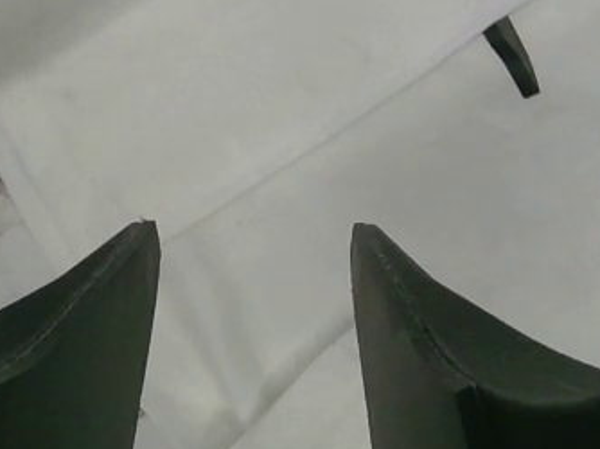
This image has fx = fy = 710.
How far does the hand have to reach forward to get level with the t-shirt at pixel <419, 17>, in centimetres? Estimated 12.8 centimeters.
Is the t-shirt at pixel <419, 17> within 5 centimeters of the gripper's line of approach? no
